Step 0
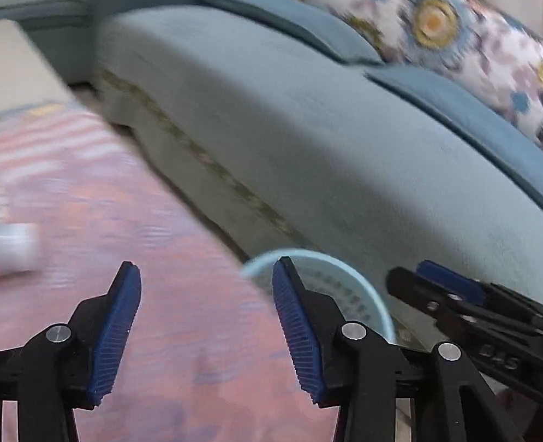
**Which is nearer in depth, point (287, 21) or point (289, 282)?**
point (289, 282)

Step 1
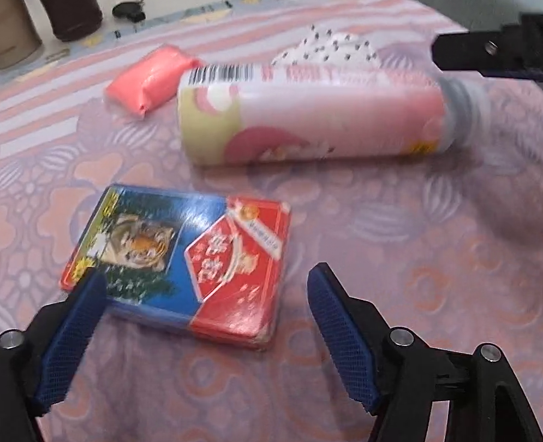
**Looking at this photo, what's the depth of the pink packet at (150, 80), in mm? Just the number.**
196

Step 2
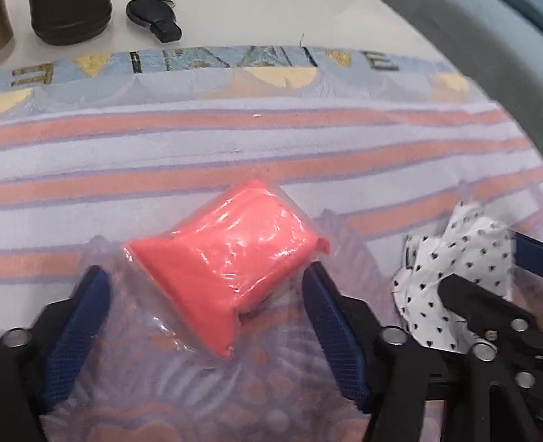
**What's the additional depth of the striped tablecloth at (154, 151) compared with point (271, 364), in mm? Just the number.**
33

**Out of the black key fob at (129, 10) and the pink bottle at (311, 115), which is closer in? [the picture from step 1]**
pink bottle

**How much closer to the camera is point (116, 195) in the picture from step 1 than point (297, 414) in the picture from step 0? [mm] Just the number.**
80

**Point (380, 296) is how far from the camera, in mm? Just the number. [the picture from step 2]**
140

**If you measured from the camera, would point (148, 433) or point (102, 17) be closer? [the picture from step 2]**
point (148, 433)

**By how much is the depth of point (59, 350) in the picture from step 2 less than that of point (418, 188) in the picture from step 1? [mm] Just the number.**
99

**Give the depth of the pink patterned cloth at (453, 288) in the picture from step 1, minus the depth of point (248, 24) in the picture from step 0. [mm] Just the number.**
-757

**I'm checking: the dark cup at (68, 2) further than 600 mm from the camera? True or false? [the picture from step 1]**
False.

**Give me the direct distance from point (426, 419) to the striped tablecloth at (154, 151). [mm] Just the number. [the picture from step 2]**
175

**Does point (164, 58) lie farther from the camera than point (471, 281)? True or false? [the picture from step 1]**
True.

